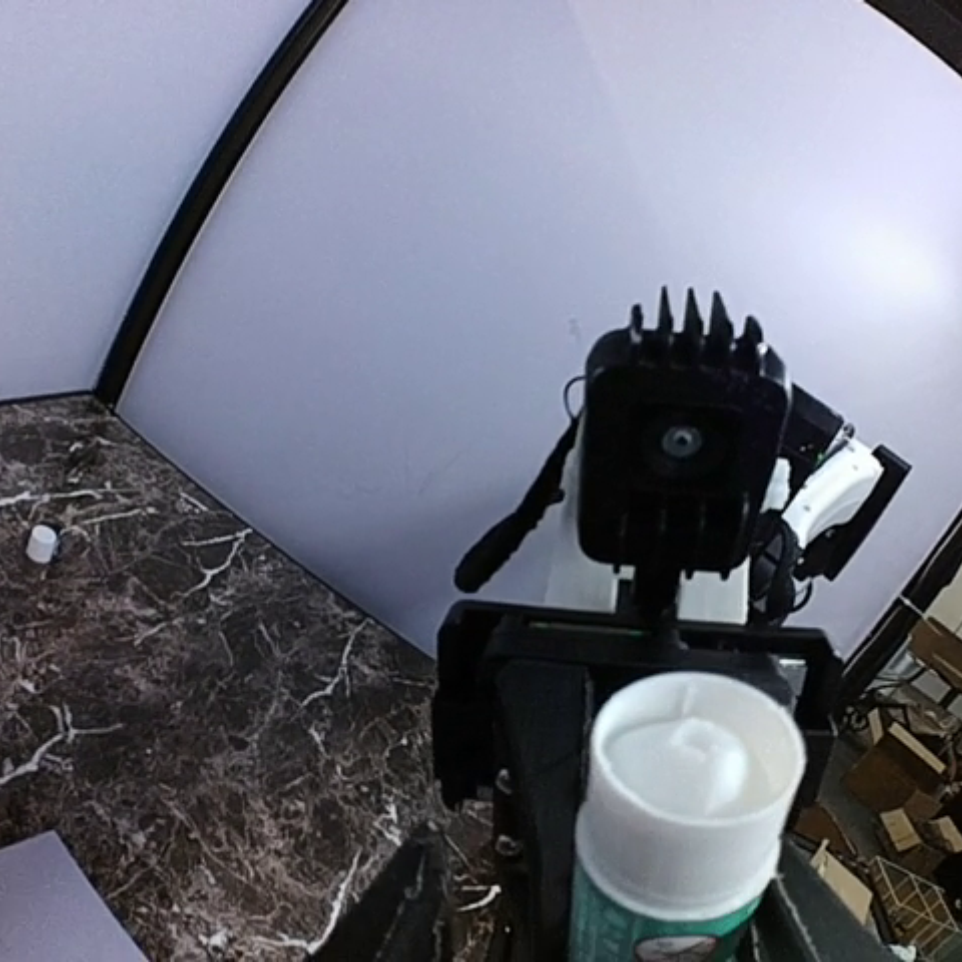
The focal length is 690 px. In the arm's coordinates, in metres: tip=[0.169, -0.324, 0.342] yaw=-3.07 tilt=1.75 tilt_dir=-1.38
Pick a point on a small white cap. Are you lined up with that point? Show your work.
Small white cap: at (696, 752)
Where the gripper would land if lowered vertically: below the picture
Error right in the picture: about -0.011 m
Error up in the picture: about -0.023 m (as if seen from straight overhead; perspective puts the point's pixel above the landing spot)
Picture right, in the arm's axes = (cos(yaw), sin(yaw)) = (cos(-3.07), sin(-3.07)) = (-0.997, -0.072)
Picture up, in the arm's axes = (-sin(yaw), cos(yaw)) = (0.072, -0.997)
Move = error right * picture right + error up * picture up = -0.011 * (-0.997, -0.072) + (-0.023) * (0.072, -0.997) = (0.009, 0.024) m
Target = tip + move = (0.169, -0.324) + (0.009, 0.024) = (0.178, -0.300) m
Distance to move = sqrt(0.009^2 + 0.024^2) = 0.026 m
Lined up (within 0.02 m)? 0.026 >= 0.02, so no
